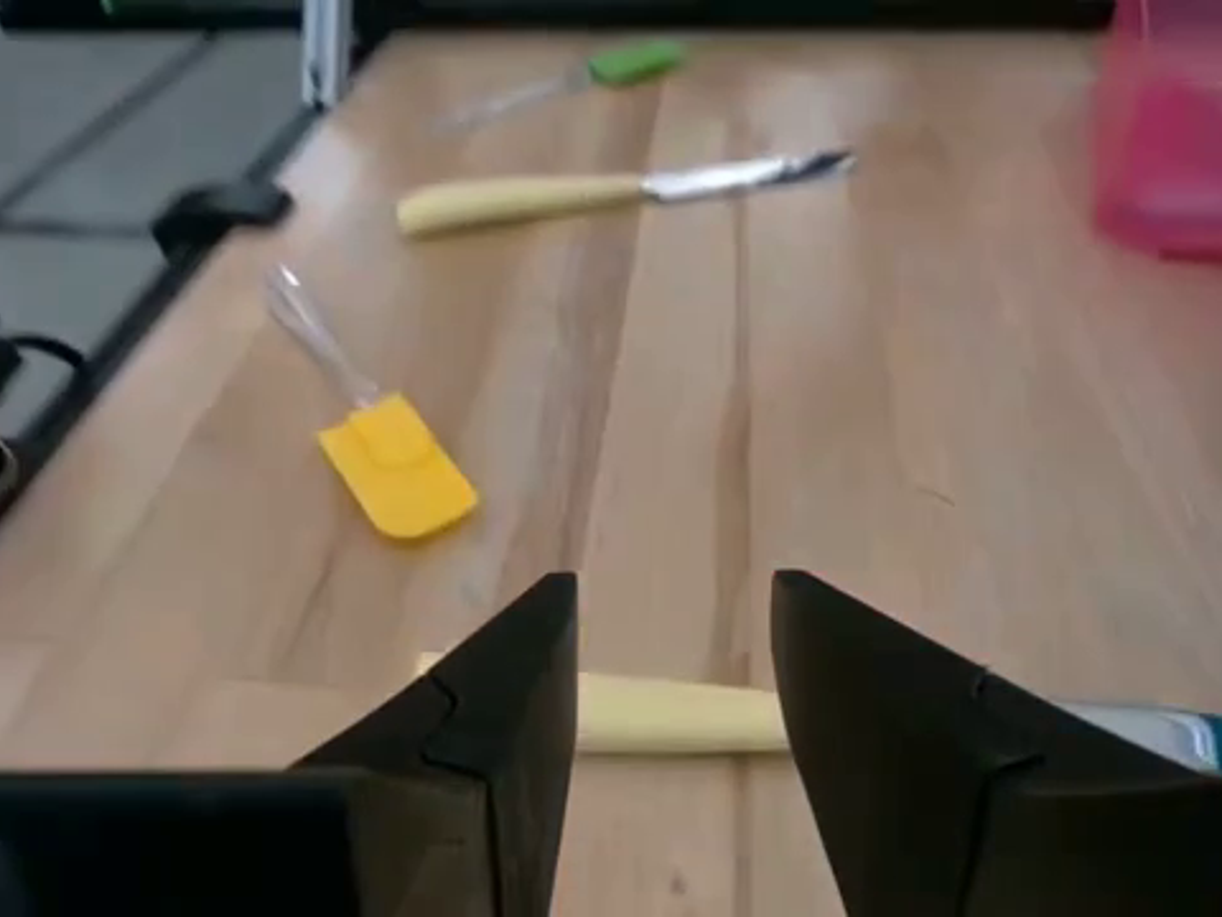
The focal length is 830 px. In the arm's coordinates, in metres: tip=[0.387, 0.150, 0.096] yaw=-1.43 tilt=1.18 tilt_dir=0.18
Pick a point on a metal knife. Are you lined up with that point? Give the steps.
Metal knife: at (482, 202)
Going straight down, the gripper lands at: (681, 883)
Error right in the image ≈ -0.065 m
Error up in the image ≈ 0.273 m
Image right, in the arm's axes = (cos(yaw), sin(yaw)) = (cos(-1.43), sin(-1.43)) = (0.140, -0.990)
Image up, in the arm's axes = (-sin(yaw), cos(yaw)) = (0.990, 0.140)
Move = error right × image right + error up × image up = -0.065 × (0.140, -0.990) + 0.273 × (0.990, 0.140) = (0.261, 0.103) m
Target = tip + move = (0.387, 0.150) + (0.261, 0.103) = (0.648, 0.253) m
Distance to move = √(0.261² + 0.103²) = 0.281 m
Lined up (within 0.02 m)? 0.281 ≥ 0.02, so no
